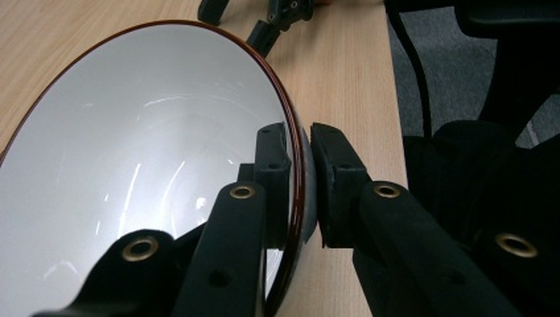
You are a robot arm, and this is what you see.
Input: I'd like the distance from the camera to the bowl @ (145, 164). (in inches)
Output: Maybe 7.1 in.
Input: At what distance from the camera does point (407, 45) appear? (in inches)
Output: Its depth is about 13.4 in.
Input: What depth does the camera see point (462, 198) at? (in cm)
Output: Close to 27.4 cm.
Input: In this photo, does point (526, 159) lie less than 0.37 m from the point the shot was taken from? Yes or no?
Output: yes
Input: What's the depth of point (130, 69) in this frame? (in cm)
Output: That's 15.2 cm.
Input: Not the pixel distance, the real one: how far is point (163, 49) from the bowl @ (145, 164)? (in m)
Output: I get 0.074 m.
